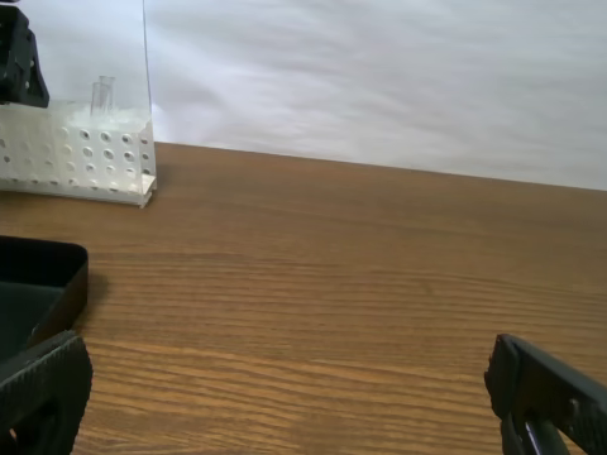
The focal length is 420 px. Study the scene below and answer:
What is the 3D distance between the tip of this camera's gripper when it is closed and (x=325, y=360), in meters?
0.231

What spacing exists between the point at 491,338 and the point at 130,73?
546mm

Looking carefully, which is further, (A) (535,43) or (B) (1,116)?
(A) (535,43)

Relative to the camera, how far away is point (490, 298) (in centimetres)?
40.9

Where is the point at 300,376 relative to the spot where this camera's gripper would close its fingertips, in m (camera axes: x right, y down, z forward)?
(0.001, 0.077, 0.202)

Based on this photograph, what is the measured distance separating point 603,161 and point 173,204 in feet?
2.119

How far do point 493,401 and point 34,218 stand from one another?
1.524 feet

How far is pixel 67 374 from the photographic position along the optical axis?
8.9 cm

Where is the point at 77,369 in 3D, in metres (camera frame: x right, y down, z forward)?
(-0.052, 0.033, 0.093)

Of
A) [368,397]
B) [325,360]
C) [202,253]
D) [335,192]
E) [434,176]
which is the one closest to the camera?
[368,397]

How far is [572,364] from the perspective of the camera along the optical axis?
1.143 feet

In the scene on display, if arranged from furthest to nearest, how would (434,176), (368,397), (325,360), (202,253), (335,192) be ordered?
(434,176), (335,192), (202,253), (325,360), (368,397)

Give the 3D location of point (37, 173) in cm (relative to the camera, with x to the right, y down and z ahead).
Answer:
(-29.8, -6.0, 45.0)

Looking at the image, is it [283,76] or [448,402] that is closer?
[448,402]

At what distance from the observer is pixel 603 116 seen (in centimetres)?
61.7

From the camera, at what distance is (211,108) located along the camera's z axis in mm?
598

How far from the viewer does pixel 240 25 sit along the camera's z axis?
1.768ft

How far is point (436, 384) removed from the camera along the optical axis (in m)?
0.312

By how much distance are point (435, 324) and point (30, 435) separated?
337 millimetres

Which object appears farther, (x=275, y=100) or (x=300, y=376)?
(x=275, y=100)

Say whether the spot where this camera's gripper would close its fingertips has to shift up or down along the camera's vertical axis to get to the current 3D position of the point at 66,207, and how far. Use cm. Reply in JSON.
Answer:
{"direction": "up", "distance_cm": 5.3}

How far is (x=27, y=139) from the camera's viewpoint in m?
0.429

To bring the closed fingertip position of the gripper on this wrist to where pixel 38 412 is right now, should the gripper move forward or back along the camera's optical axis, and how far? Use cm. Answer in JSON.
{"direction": "back", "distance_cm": 1.8}

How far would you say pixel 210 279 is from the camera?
37.8 cm

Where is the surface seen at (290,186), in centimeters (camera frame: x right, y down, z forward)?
(-1.8, -5.5, 55.5)

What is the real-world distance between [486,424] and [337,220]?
0.269m

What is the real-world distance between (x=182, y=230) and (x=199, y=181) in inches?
4.60
